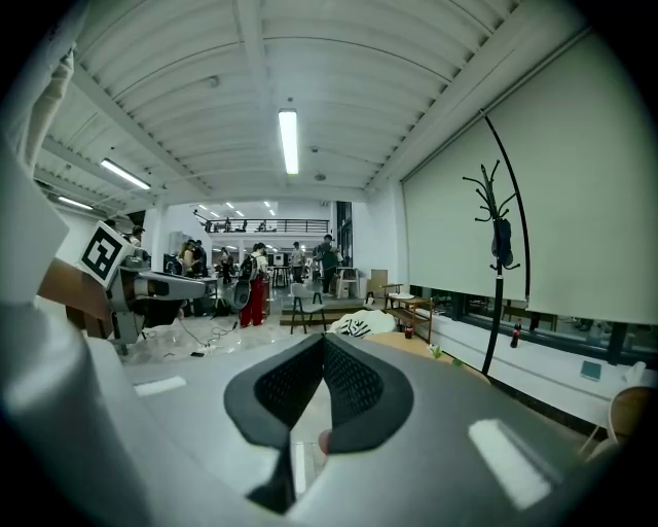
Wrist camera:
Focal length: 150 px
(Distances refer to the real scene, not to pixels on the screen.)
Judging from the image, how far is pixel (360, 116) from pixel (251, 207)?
Roughly 14.5 feet.

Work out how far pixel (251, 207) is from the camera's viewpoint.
Roughly 16.1 feet.

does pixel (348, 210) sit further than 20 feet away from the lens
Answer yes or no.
No.

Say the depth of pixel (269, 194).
Roughly 10.8 feet.

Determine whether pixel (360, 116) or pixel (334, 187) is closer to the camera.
Pixel (360, 116).

